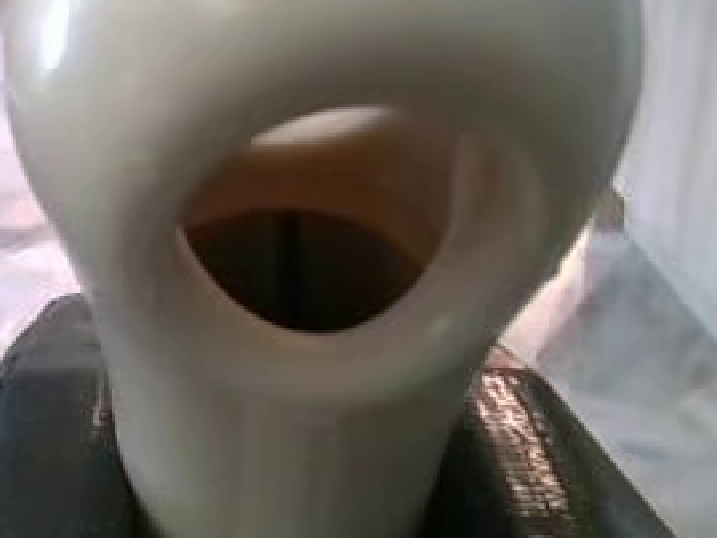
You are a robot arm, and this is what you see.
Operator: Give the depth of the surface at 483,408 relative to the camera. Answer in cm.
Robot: 7.7 centimetres
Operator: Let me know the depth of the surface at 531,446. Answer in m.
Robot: 0.074 metres
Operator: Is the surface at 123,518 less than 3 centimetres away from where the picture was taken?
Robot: No
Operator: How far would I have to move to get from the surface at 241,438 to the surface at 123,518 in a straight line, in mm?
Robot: 12 millimetres
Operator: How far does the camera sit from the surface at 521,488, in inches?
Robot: 2.8 inches
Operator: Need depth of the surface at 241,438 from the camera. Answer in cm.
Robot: 5.9 centimetres
